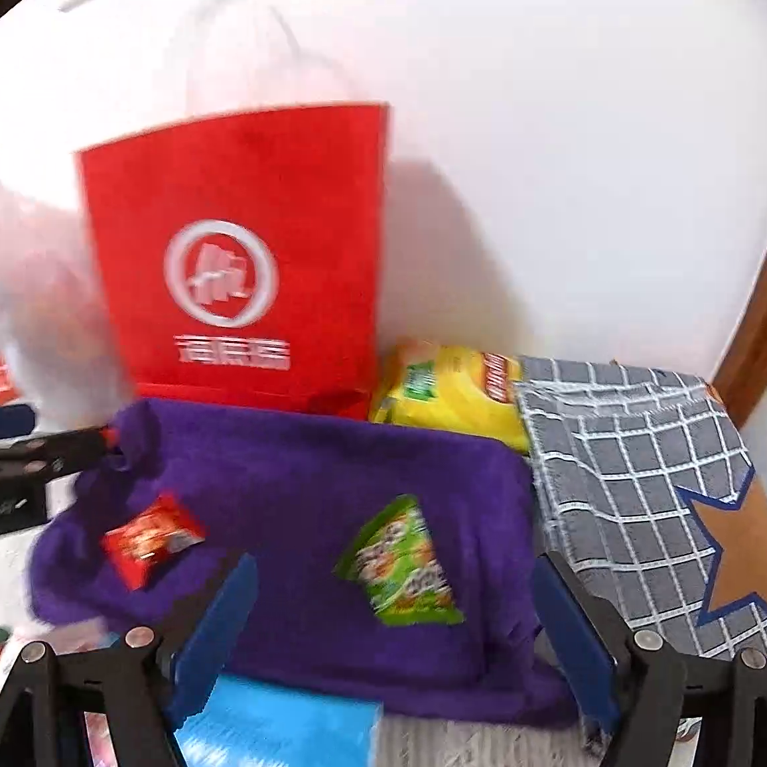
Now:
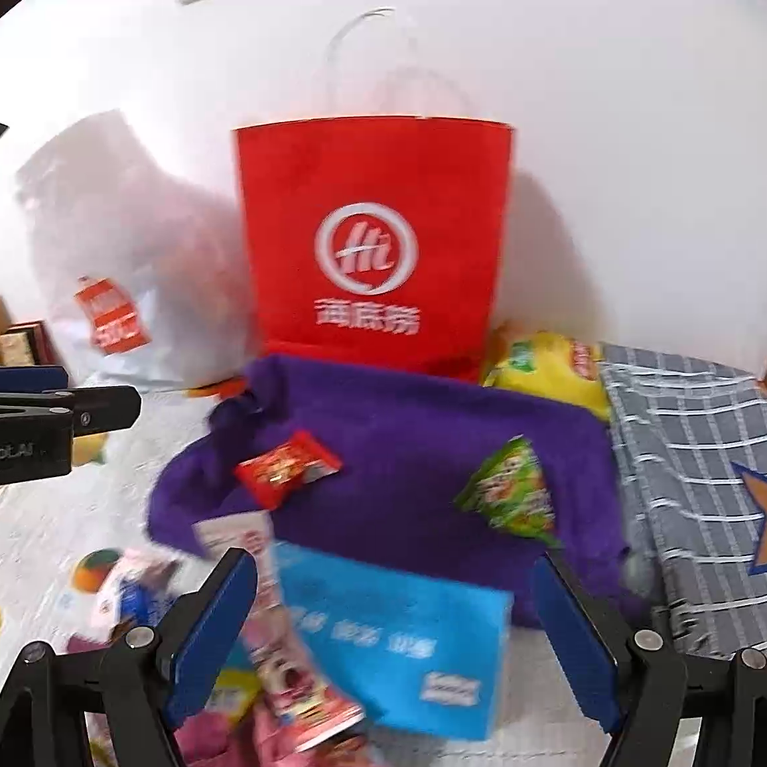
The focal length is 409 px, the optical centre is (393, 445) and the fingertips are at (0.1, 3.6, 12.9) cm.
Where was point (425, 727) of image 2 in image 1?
out of view
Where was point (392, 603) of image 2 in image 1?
[240, 721]
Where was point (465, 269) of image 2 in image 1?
[336, 287]
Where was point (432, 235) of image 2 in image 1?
[294, 251]
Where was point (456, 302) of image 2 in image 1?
[329, 327]
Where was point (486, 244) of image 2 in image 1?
[360, 255]
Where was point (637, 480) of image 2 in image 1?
[559, 532]
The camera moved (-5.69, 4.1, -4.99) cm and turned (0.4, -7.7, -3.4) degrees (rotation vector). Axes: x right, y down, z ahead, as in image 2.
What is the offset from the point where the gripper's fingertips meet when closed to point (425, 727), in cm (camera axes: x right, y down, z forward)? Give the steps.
In image 1: out of view, so can't triangulate
Depth ≈ 16.2 cm
Right of the camera ≈ 1.5 cm
Down from the camera ≈ 13.5 cm
From the fingertips = (right, down, depth) - fingertips = (1.5, 13.5, 16.2) - (0.1, 3.6, 12.9) = (1.4, 9.9, 3.3) cm
Is that point where the fingertips would close? no
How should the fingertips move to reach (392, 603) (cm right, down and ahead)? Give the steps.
In image 1: (240, 721)
Lens distortion: too large to triangulate
Depth ≈ 20.4 cm
Right of the camera ≈ -0.1 cm
Down from the camera ≈ 8.3 cm
From the fingertips = (right, down, depth) - fingertips = (-0.1, 8.3, 20.4) - (0.1, 3.6, 12.9) = (-0.2, 4.7, 7.5) cm
Is that point where the fingertips would close? no
